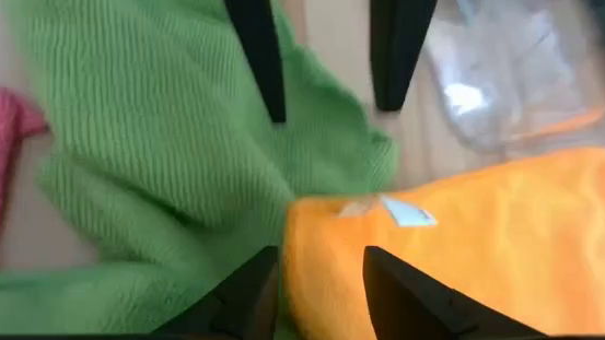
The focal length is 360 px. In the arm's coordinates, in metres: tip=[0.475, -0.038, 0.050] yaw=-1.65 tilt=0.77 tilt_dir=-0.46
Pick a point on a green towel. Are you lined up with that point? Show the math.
Green towel: at (175, 174)
Where the gripper would land if lowered vertically: (317, 262)
Offset right in the picture ≈ -0.046 m
Offset up in the picture ≈ 0.024 m
Picture right, in the arm's axes = (cos(yaw), sin(yaw)) = (cos(-1.65), sin(-1.65)) = (-0.079, -0.997)
Picture up, in the arm's axes = (-sin(yaw), cos(yaw)) = (0.997, -0.079)
Move = offset right × picture right + offset up × picture up = -0.046 × (-0.079, -0.997) + 0.024 × (0.997, -0.079) = (0.028, 0.044) m
New position = tip + move = (0.475, -0.038) + (0.028, 0.044) = (0.503, 0.006) m
Length of the move = √(0.028² + 0.044²) = 0.052 m
Lined up (within 0.02 m)? 0.052 ≥ 0.02, so no
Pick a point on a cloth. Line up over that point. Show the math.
Cloth: at (530, 245)
Where the gripper would land if lowered vertically: (317, 262)
Offset right in the picture ≈ 0.162 m
Offset up in the picture ≈ 0.027 m
Picture right, in the arm's axes = (cos(yaw), sin(yaw)) = (cos(-1.65), sin(-1.65)) = (-0.079, -0.997)
Picture up, in the arm's axes = (-sin(yaw), cos(yaw)) = (0.997, -0.079)
Move = offset right × picture right + offset up × picture up = 0.162 × (-0.079, -0.997) + 0.027 × (0.997, -0.079) = (0.014, -0.164) m
New position = tip + move = (0.475, -0.038) + (0.014, -0.164) = (0.489, -0.202) m
Length of the move = √(0.014² + (-0.164)²) = 0.165 m
Lined up before moving (within 0.02 m)? 0.165 ≥ 0.02, so no
